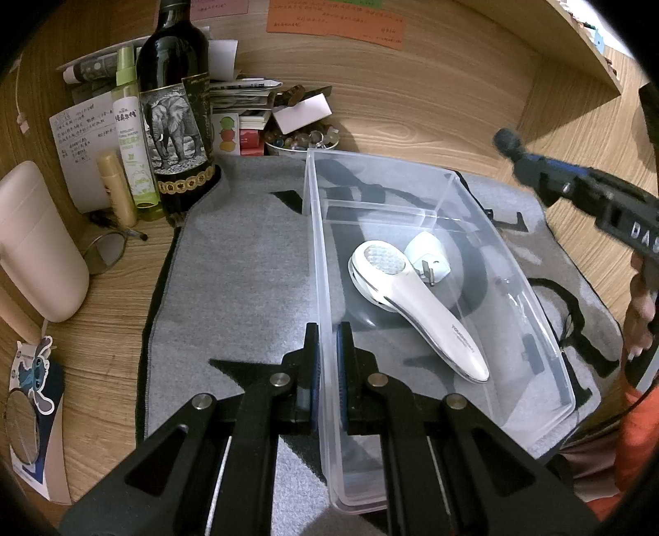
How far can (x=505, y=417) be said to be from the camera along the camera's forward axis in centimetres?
14.6

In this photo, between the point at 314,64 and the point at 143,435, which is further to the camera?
the point at 314,64

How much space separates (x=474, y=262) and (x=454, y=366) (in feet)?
0.346

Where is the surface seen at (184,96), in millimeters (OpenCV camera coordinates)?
(-121, -142, 149)

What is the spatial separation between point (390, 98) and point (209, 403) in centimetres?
45.3

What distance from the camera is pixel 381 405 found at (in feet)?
0.231

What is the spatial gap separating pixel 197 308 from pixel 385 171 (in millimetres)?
215

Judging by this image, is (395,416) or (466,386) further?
(466,386)

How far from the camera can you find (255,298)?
0.647 ft

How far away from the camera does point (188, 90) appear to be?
0.484 ft

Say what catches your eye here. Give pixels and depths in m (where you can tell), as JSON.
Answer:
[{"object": "clear plastic bin", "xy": [548, 330]}, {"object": "small white adapter", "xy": [428, 260], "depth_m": 0.207}, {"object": "grey mat", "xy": [243, 280], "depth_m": 0.206}, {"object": "green spray bottle", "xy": [132, 136], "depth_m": 0.174}, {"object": "pink container", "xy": [37, 243]}, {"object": "small mirror", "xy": [25, 425]}]

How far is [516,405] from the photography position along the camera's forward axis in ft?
0.478

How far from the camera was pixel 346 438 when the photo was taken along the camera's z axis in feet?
0.445

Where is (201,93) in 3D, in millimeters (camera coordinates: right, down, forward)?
(-112, -152, 163)

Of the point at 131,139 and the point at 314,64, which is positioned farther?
the point at 314,64

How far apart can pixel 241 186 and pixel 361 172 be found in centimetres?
14.4

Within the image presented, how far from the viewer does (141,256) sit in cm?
21.8

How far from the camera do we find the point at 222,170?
25.1 cm
